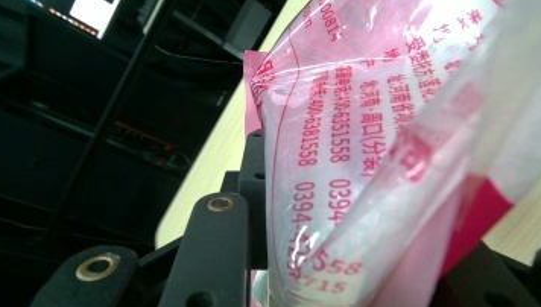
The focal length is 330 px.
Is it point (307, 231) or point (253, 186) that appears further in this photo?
point (253, 186)

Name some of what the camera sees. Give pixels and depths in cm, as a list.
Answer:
- bag [385,125]: 7.5 cm

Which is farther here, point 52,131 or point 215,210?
point 52,131

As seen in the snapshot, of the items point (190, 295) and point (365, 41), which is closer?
point (190, 295)

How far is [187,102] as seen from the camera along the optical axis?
1.689m

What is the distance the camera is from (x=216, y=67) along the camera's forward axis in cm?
200.4

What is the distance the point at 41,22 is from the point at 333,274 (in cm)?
264.3

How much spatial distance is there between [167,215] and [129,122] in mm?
1558

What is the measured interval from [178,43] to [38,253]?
115.6 centimetres

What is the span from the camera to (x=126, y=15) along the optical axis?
2.075m

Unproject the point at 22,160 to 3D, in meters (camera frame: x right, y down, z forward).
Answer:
(-1.176, 0.033, 1.596)

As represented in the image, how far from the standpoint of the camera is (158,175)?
1491mm

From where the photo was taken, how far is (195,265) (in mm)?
61

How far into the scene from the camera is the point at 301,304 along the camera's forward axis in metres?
0.067

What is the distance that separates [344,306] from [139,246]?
4.984ft

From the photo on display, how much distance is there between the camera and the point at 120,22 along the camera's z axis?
6.834ft

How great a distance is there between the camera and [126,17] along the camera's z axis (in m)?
2.079

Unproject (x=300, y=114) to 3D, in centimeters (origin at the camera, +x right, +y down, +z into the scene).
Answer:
(0.8, -1.1, 9.2)
